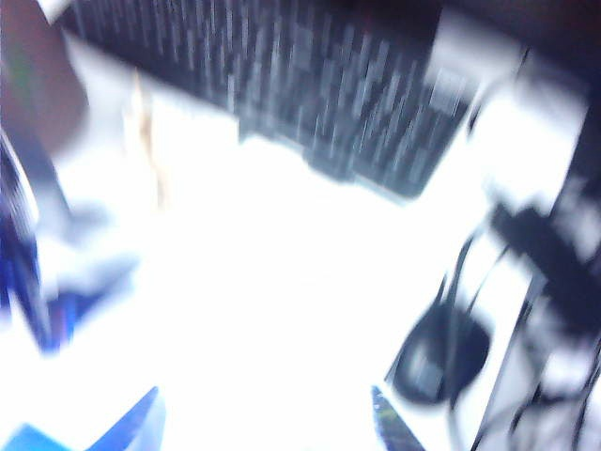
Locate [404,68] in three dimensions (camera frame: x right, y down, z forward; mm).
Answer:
(99, -156, 430)

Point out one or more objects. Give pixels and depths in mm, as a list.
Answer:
- blurred keyboard (310, 94): 423 mm
- blurred mouse (441, 357): 329 mm

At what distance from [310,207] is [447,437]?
0.331 metres

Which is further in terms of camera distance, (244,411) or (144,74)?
(144,74)

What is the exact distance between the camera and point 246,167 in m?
0.418

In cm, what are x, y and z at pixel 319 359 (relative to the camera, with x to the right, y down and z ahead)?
(1.2, 11.4, 36.1)

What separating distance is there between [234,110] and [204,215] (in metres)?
0.111

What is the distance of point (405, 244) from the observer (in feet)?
1.311

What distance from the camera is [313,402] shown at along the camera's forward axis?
1.188ft

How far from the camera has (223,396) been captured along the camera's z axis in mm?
376

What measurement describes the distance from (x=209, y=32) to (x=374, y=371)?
36.5cm

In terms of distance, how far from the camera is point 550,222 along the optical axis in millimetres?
395

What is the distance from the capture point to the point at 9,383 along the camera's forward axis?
0.383m

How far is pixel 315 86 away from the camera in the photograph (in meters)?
0.425

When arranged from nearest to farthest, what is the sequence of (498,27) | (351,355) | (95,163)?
(351,355) < (95,163) < (498,27)

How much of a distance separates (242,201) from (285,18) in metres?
0.199

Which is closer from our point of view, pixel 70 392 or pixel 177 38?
pixel 70 392

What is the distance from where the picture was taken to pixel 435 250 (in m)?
0.398
